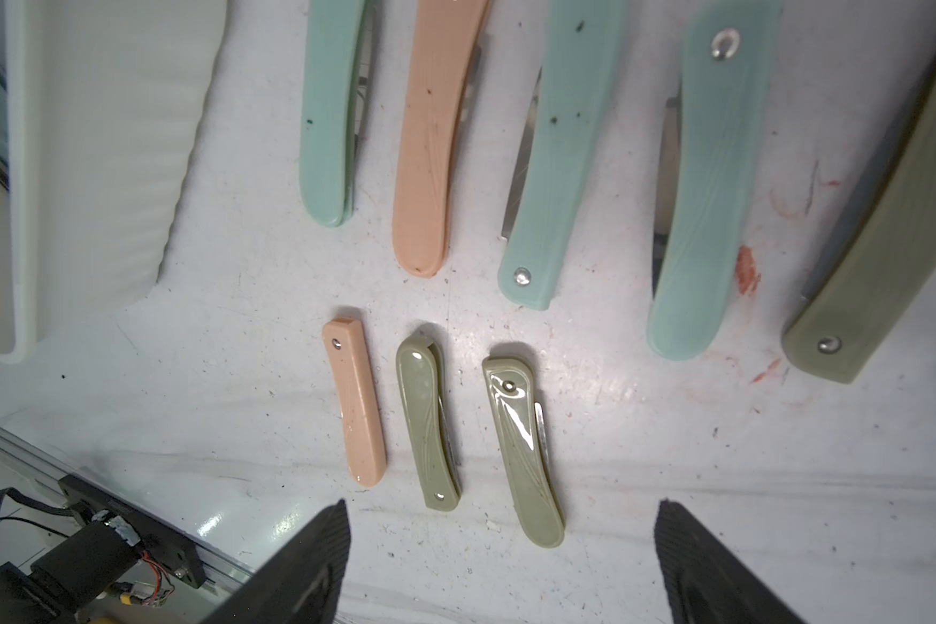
(1) Quick sanity check: is the mint-green knife near (714, 116) closer than 50 mm to the end effector tips?
Solution: no
